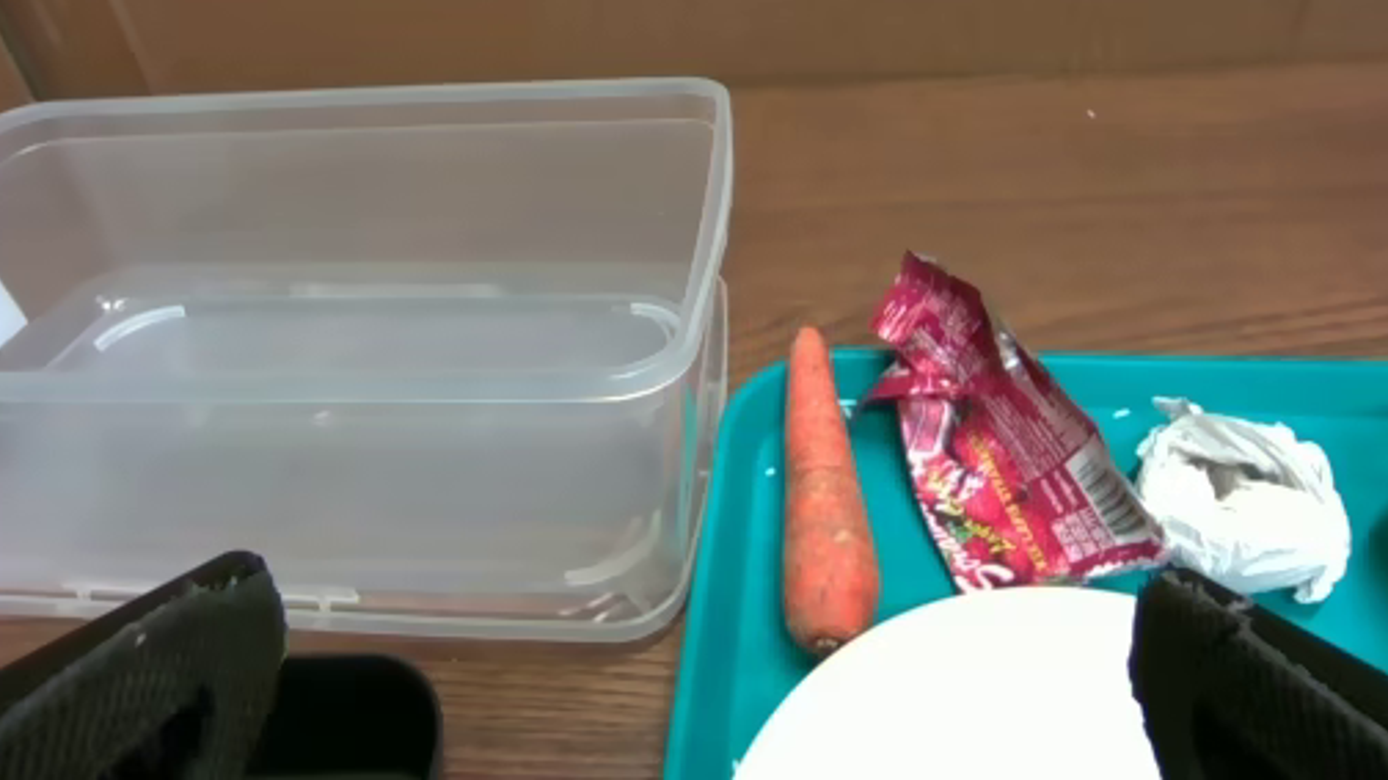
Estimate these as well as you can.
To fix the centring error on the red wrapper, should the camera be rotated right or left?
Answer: Right.
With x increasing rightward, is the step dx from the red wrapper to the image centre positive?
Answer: No.
